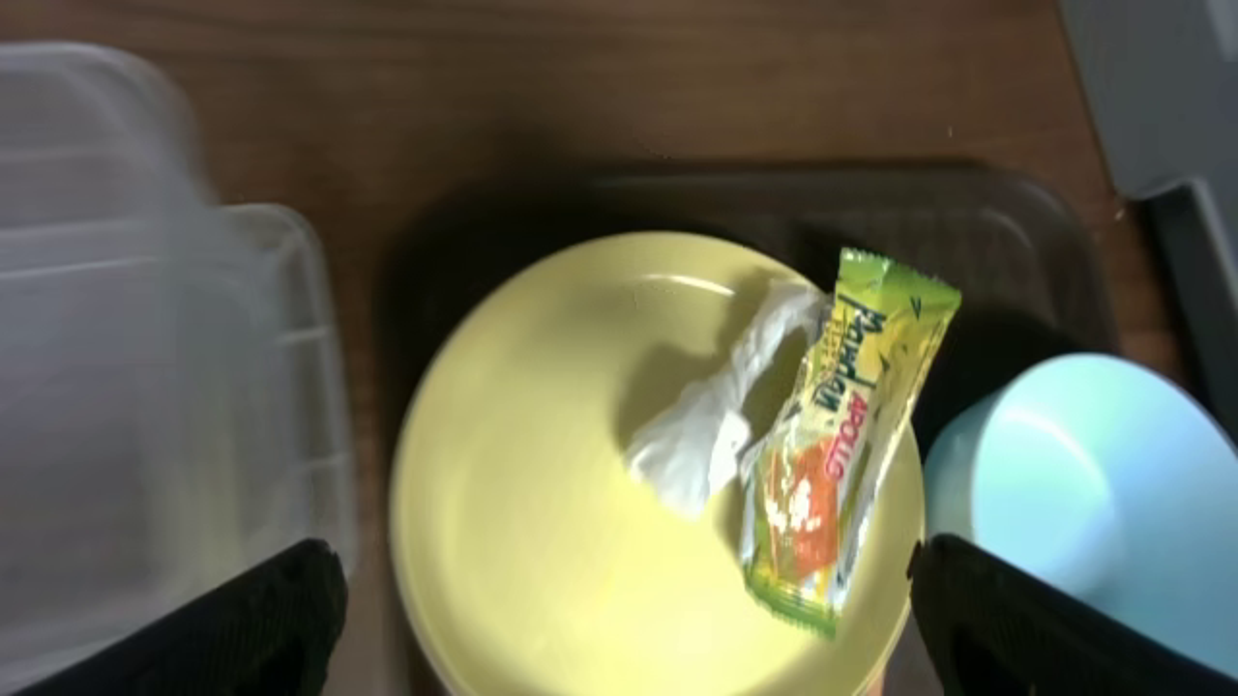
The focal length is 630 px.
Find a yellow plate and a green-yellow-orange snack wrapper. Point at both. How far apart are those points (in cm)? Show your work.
Yellow plate: pixel (573, 592), depth ≈ 22.2 cm
Green-yellow-orange snack wrapper: pixel (823, 455), depth ≈ 22.7 cm
Difference across the image ≈ 10.2 cm
Depth difference = 22.7 − 22.2 = 0.5 cm
Distance = √(difference across the image² + depth difference²) = √(10.2² + 0.5²) = 10.2 cm
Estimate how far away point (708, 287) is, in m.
0.243
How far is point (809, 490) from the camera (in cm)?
22.7
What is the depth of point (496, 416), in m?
0.225
